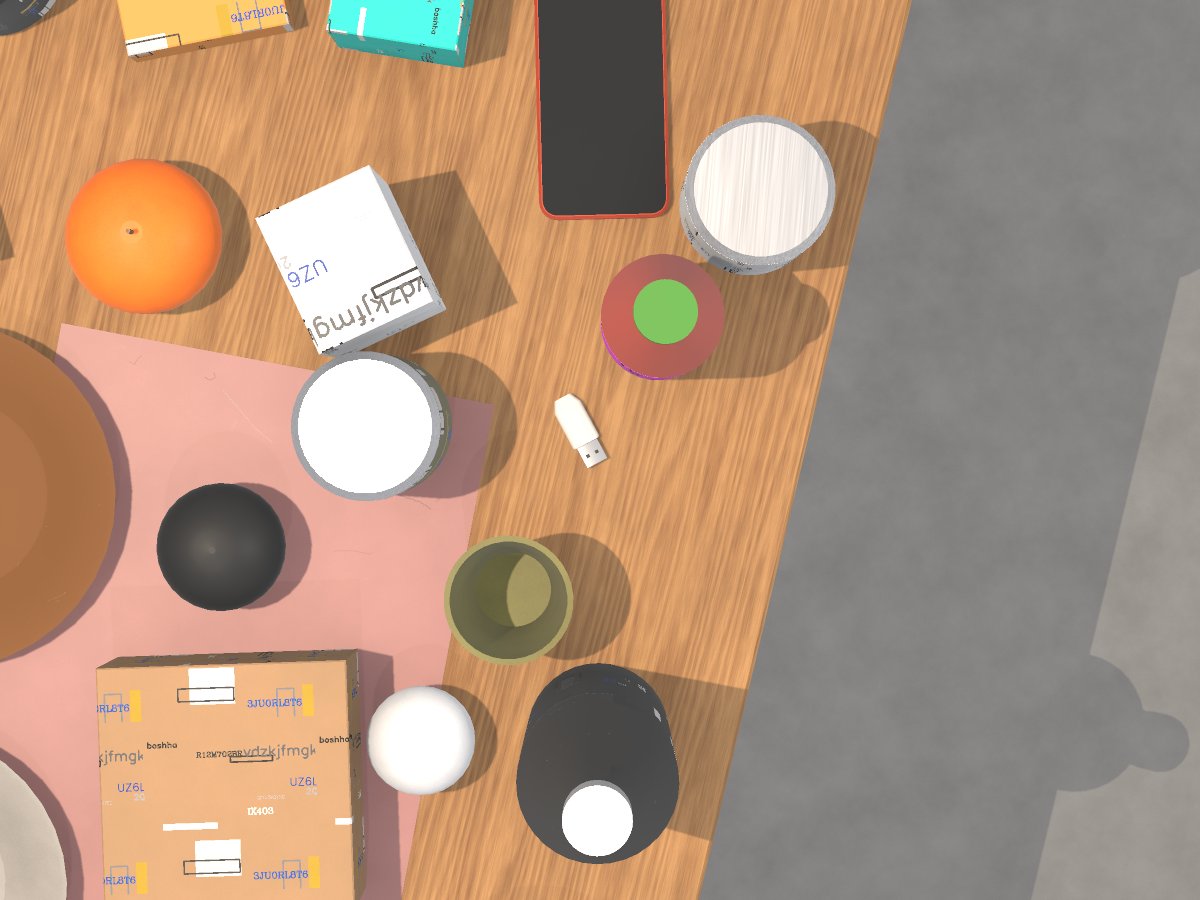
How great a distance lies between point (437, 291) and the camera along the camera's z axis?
142.4 centimetres

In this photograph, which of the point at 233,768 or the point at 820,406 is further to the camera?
the point at 820,406

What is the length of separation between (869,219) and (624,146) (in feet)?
3.065

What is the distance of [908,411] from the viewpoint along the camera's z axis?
2333 millimetres

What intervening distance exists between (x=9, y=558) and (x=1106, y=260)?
1195 mm

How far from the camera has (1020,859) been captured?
2.340m

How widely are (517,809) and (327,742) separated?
4.87 inches

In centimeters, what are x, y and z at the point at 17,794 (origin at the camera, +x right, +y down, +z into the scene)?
(-30.7, 18.2, 141.7)

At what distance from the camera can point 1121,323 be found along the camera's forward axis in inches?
91.81

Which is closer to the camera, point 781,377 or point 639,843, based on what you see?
point 639,843

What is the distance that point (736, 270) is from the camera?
139.7 centimetres

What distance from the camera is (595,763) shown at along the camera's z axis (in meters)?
1.199

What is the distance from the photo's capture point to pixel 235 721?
1371 mm

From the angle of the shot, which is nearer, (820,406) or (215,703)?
(215,703)

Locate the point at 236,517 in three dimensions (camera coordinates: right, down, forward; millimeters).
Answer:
(-186, 34, 1375)

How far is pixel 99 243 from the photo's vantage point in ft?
4.466

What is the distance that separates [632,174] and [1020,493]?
99.2cm
